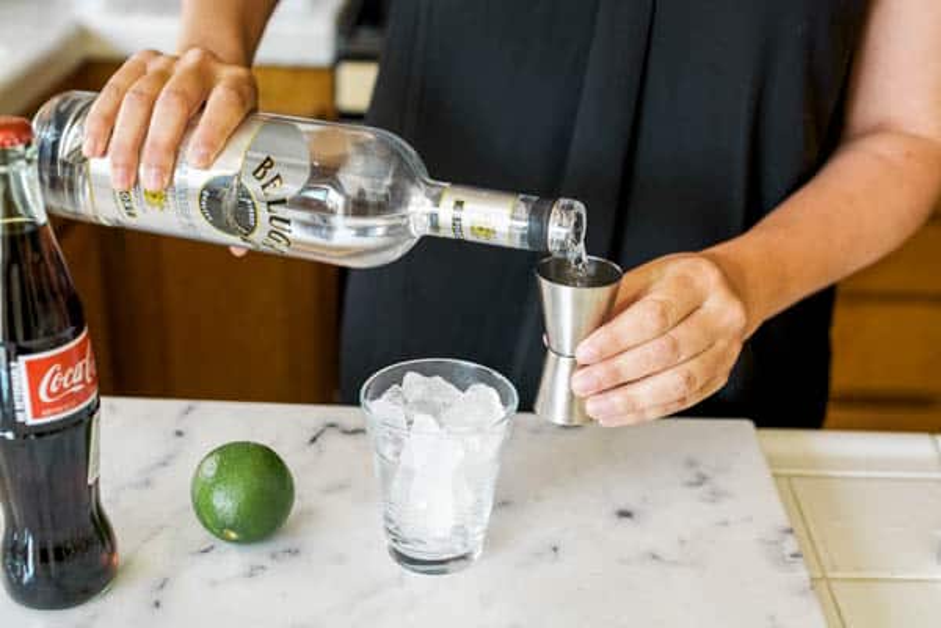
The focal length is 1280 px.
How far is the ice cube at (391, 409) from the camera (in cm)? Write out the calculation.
Edges: (395, 383), (395, 428)
True span ≈ 2.9 cm
Apparent span = 428 - 383 = 45 px
Distance = focal length × true span / apparent span = 1280 × 2.9 / 45 = 82.5 cm
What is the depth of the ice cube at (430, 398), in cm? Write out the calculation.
Edges: (402, 379), (461, 396)
True span ≈ 4.1 cm
Apparent span = √((461 - 402)² + (396 - 379)²) = 61 px
Distance = focal length × true span / apparent span = 1280 × 4.1 / 61 = 86.0 cm
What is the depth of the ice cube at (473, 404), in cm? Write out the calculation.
Edges: (441, 413), (505, 413)
True span ≈ 4.2 cm
Apparent span = 505 - 441 = 64 px
Distance = focal length × true span / apparent span = 1280 × 4.2 / 64 = 84.0 cm
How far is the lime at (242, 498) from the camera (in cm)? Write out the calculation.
Edges: (190, 492), (295, 492)
True span ≈ 6.9 cm
Apparent span = 295 - 190 = 105 px
Distance = focal length × true span / apparent span = 1280 × 6.9 / 105 = 84.1 cm
